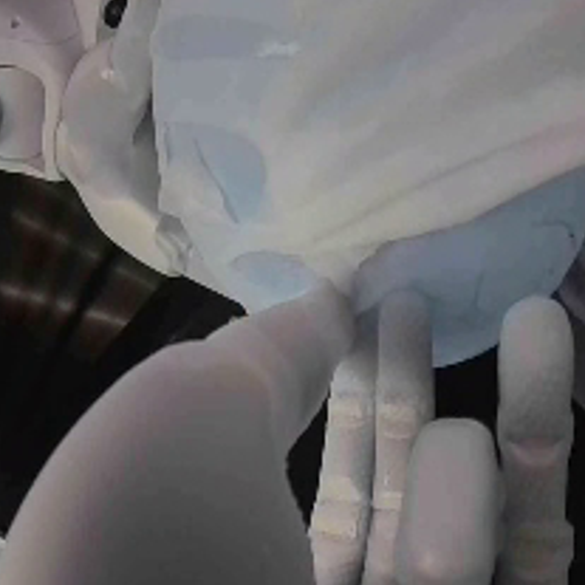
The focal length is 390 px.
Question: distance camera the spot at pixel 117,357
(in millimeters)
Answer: 1216 millimeters.

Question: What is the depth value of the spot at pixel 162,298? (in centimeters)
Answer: 122 centimeters.

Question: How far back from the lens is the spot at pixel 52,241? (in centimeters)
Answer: 105 centimeters.

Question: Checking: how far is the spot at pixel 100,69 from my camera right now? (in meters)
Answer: 0.17 meters.

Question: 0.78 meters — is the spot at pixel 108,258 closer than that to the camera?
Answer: No.

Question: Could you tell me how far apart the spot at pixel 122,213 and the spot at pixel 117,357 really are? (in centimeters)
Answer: 114 centimeters.

